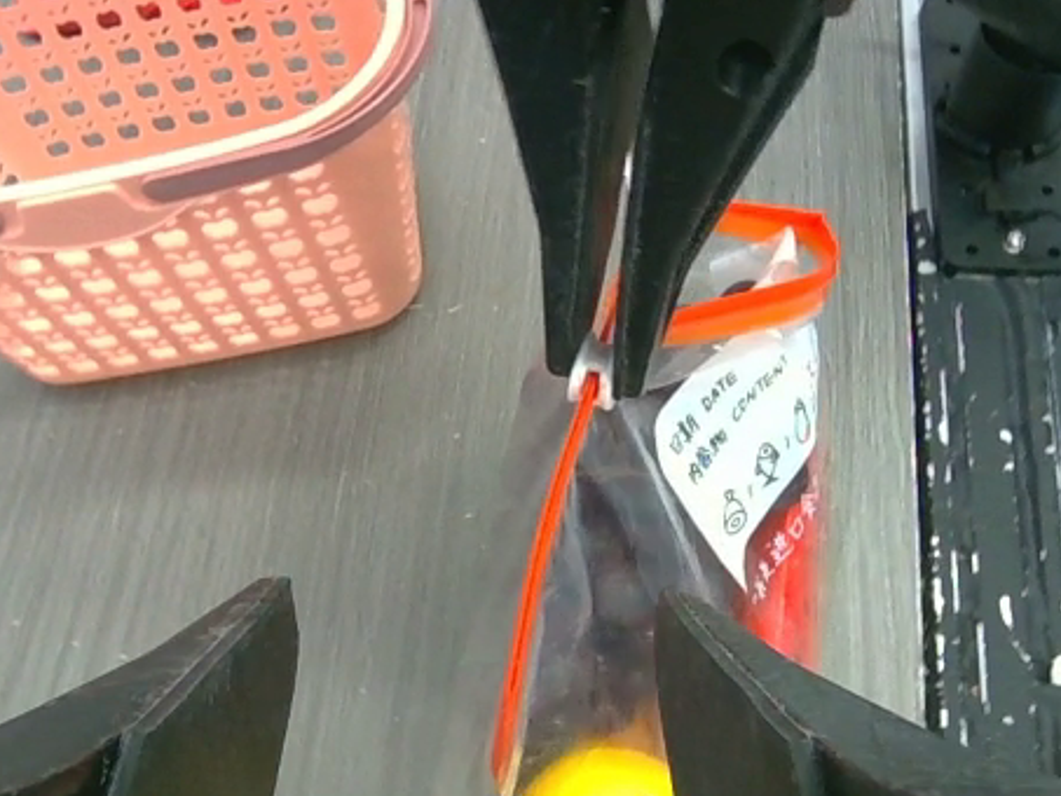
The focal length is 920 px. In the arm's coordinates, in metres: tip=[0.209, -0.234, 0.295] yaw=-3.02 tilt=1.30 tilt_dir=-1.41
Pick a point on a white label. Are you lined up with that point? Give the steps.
White label: pixel (736, 429)
Where the gripper would land if it went straight down: (567, 792)
Offset right in the image ≈ 0.059 m
Offset up in the image ≈ 0.074 m
Image right, in the arm's axes = (cos(yaw), sin(yaw)) = (cos(-3.02), sin(-3.02)) = (-0.993, -0.121)
Image up, in the arm's axes = (-sin(yaw), cos(yaw)) = (0.121, -0.993)
Move = offset right × image right + offset up × image up = 0.059 × (-0.993, -0.121) + 0.074 × (0.121, -0.993) = (-0.050, -0.081) m
Goal = tip + move = (0.209, -0.234) + (-0.050, -0.081) = (0.159, -0.315) m
Length of the move = √((-0.050)² + (-0.081)²) = 0.095 m
Lined up (within 0.02 m)? 0.095 ≥ 0.02, so no
